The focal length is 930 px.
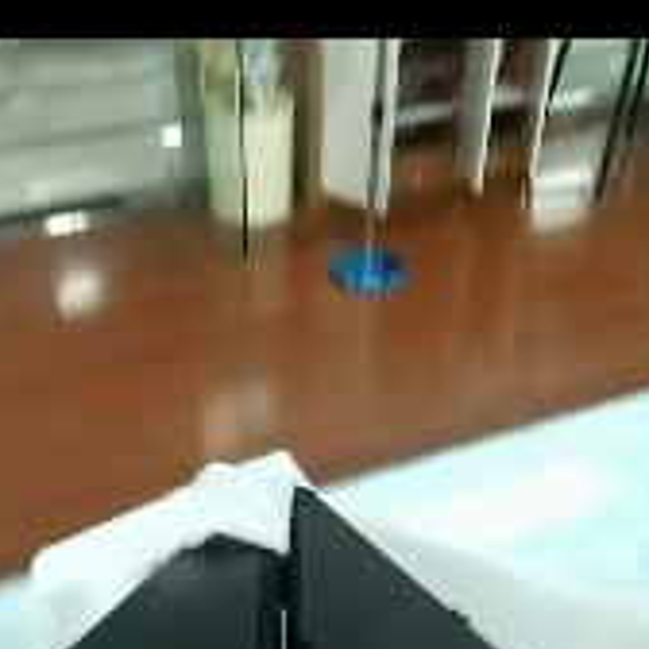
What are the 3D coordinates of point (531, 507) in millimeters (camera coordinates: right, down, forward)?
(220, 195, 984)

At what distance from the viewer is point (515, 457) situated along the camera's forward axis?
1.05m

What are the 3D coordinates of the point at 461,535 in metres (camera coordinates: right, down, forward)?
(0.141, 0.217, 0.948)

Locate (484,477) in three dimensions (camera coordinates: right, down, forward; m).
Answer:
(0.177, 0.169, 1.022)

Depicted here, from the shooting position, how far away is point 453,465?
1037 mm

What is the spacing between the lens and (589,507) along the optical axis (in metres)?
0.99

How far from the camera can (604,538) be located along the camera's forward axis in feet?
3.12

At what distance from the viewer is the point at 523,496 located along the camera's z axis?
99.8cm

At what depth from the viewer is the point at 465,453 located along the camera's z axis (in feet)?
3.46

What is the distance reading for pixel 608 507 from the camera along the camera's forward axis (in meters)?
0.99

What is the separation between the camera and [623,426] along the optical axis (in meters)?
1.10

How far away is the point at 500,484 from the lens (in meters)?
1.01
